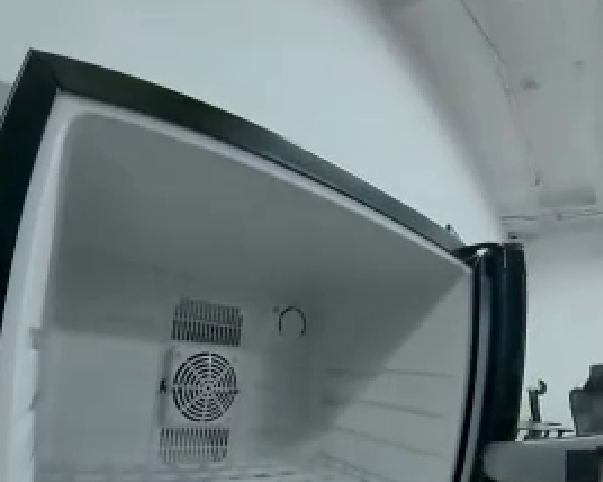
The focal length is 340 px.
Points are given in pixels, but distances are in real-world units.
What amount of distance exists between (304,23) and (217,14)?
0.279 m

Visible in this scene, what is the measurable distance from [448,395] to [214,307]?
0.856 feet

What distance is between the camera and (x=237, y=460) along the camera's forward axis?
0.343 m

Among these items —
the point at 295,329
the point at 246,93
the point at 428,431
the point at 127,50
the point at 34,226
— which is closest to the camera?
the point at 34,226

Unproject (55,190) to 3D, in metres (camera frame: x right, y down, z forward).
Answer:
(-0.111, -0.029, 0.134)

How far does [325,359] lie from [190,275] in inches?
8.30

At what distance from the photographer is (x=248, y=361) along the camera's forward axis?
1.246ft

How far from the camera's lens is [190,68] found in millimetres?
614

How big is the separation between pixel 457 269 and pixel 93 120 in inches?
12.65

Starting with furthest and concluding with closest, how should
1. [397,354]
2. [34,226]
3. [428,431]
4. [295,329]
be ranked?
[295,329] → [397,354] → [428,431] → [34,226]

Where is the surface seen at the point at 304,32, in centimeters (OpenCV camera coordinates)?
(2.8, -54.0, 87.0)

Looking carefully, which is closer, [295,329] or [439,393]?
[439,393]

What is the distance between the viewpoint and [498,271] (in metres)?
0.333

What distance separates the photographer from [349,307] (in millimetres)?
431

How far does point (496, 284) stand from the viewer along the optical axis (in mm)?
331

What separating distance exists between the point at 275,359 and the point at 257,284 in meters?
0.097

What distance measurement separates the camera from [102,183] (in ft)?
0.608

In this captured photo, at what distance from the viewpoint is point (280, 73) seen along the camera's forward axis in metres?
0.776

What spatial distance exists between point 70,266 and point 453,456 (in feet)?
1.348

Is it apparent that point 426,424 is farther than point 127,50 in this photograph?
No

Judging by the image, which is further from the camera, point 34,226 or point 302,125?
point 302,125

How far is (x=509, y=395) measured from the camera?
0.287m

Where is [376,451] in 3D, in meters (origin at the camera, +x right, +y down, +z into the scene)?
(0.095, 0.227, 0.337)
